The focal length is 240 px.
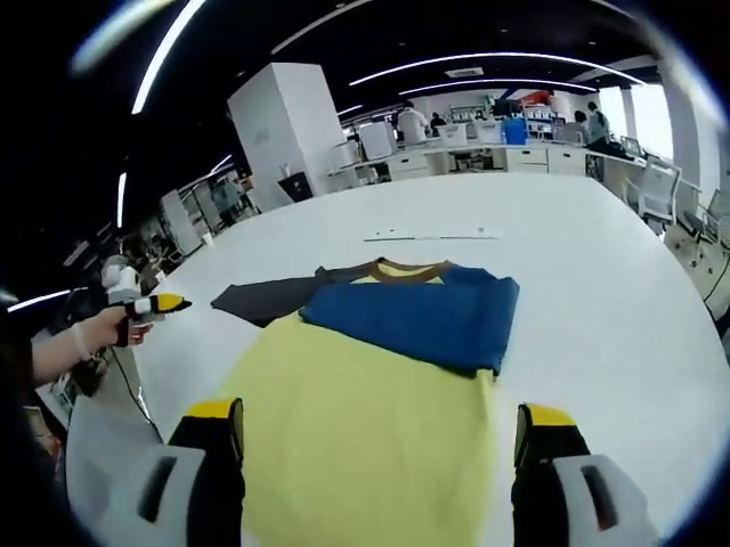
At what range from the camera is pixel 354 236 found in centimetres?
58.2

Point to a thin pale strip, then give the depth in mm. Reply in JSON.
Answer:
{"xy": [434, 237], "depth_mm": 462}

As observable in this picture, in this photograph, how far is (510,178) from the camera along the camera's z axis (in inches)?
27.96

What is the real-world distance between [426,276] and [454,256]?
7.7 cm

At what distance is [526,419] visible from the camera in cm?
7.8

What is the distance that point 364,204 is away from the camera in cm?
81.1

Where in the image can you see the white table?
[593,261]

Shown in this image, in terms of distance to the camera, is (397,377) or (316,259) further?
(316,259)

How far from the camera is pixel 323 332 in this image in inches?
12.65

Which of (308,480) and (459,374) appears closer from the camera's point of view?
(308,480)

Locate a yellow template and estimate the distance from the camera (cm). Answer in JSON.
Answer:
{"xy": [365, 445], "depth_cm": 18.4}

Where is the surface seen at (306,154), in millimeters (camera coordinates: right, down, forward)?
(-832, -1636, 2441)

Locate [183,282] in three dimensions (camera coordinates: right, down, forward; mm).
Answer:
(-881, -46, 840)

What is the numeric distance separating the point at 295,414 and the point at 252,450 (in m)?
0.07

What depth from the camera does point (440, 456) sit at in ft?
0.52

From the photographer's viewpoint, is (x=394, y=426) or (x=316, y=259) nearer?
(x=394, y=426)

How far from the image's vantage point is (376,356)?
266 mm

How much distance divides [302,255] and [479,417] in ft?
1.72

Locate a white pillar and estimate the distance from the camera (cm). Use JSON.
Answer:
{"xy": [285, 125], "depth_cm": 220.7}

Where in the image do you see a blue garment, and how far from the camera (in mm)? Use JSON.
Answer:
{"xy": [422, 308], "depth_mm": 299}

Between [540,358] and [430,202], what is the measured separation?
21.94 inches

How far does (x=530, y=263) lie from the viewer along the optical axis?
316mm

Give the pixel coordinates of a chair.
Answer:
(662, 188)
